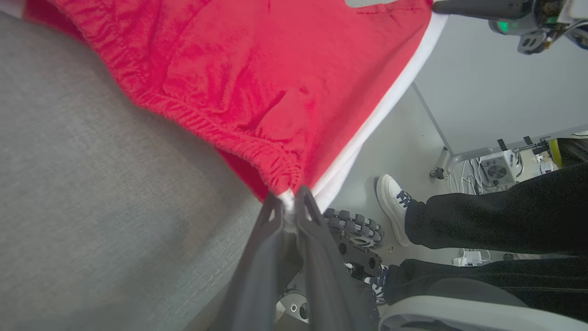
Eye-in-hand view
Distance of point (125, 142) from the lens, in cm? Close to 13.1cm.
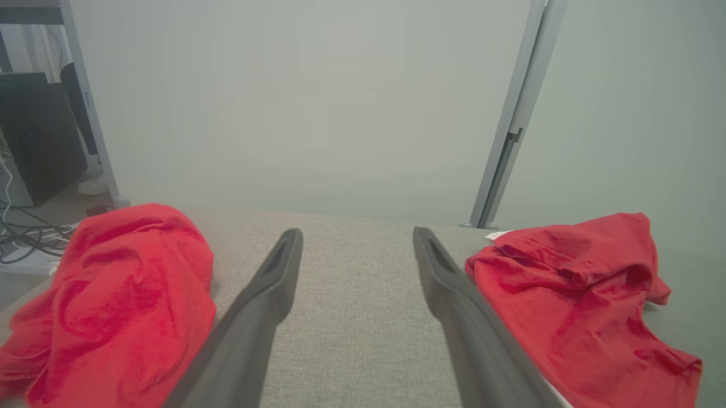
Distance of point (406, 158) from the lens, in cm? Close to 69.5cm.
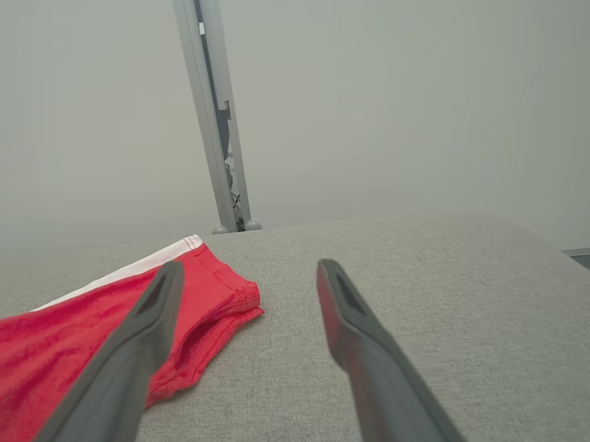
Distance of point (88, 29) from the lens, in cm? Close to 54.4cm.
